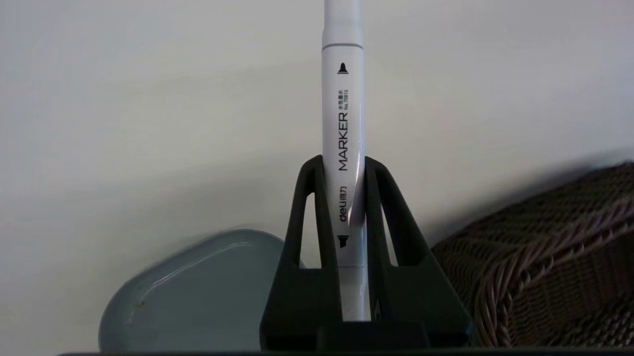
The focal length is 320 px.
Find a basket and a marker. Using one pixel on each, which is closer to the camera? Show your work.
Basket: at (536, 262), depth ≈ 17.0 cm
Marker: at (342, 37), depth ≈ 10.6 cm
Depths: 10.6 < 17.0
Closer to the camera: marker
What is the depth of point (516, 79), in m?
0.289
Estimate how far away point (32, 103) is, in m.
0.197
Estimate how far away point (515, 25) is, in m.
0.287
